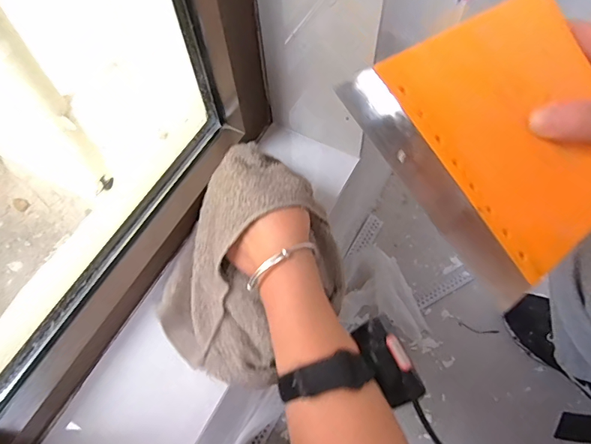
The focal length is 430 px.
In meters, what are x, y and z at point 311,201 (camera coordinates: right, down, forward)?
(0.015, -0.019, 0.389)

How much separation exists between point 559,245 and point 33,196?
1.64m

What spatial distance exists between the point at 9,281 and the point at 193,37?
1325mm

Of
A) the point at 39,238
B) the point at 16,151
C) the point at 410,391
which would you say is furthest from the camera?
the point at 16,151

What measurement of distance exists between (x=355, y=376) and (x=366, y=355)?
0.03 metres

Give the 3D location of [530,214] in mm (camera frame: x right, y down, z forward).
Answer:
(142, -5, 258)

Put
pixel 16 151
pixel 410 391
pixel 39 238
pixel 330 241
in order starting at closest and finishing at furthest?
pixel 410 391, pixel 330 241, pixel 39 238, pixel 16 151

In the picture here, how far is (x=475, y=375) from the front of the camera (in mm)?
652

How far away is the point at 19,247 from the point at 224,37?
4.477 ft

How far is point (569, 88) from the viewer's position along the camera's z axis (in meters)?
0.24

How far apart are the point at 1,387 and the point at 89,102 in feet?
1.62

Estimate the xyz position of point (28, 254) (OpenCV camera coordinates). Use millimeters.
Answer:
(-879, 107, 1398)

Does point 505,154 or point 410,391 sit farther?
point 410,391

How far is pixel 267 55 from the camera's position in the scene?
0.42 metres

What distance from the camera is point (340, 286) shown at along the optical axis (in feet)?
1.32

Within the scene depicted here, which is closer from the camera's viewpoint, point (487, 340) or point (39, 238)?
point (487, 340)

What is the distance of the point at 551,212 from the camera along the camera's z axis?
0.26 m

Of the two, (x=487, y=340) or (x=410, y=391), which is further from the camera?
(x=487, y=340)

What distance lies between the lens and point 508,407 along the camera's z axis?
62.8cm

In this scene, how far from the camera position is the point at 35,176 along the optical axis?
4.949 feet

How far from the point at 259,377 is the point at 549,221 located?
0.25m

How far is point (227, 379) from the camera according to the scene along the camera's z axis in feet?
1.21

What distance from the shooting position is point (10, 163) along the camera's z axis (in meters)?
1.55
